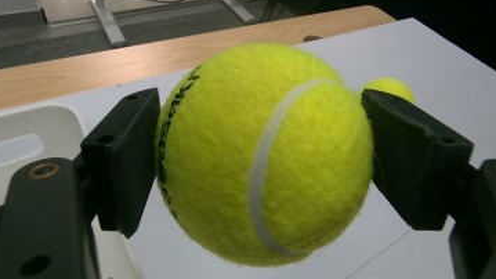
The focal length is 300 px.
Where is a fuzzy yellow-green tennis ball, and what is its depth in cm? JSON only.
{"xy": [263, 141], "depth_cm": 6.0}
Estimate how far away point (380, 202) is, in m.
0.306
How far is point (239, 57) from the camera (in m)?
0.071
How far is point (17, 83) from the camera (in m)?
0.369
